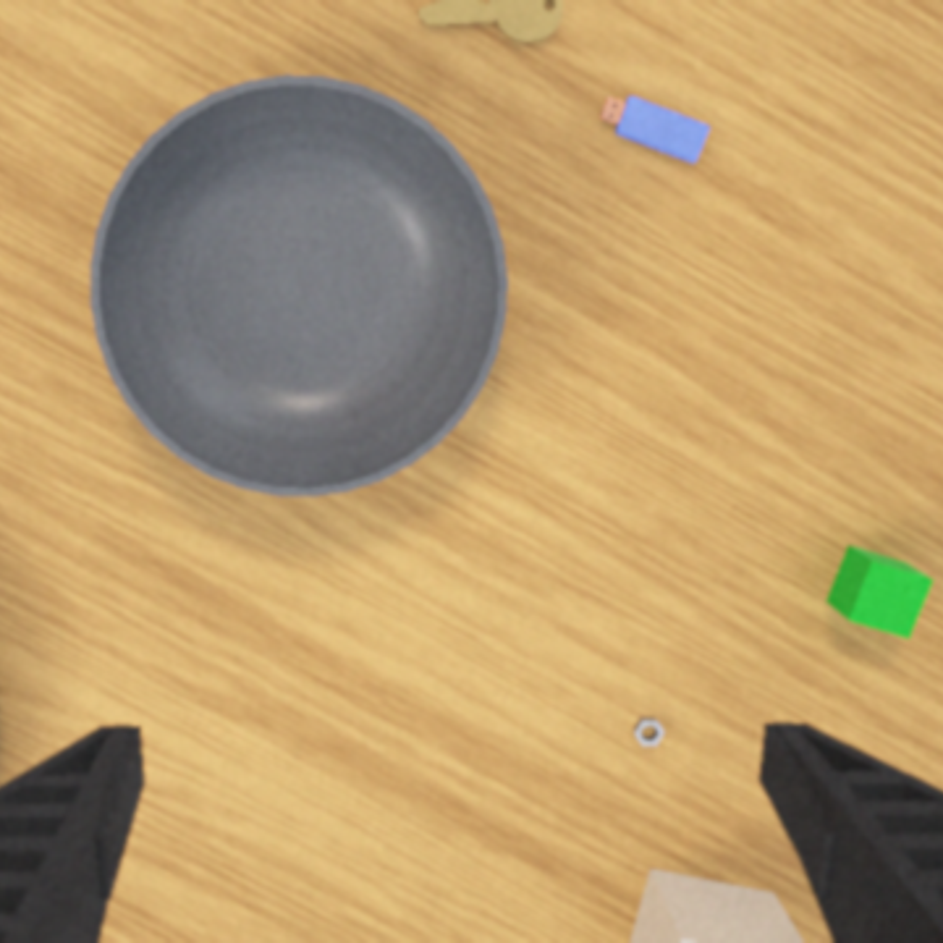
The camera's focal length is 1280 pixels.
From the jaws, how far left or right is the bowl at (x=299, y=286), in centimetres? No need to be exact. 4 centimetres left
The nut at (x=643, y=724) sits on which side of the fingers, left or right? right
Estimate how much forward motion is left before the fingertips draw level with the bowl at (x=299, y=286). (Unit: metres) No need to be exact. 0.31 metres
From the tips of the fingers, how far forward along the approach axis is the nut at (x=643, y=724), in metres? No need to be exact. 0.28 metres
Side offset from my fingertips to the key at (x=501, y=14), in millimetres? 34 millimetres right
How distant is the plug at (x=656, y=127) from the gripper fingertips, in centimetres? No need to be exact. 33 centimetres
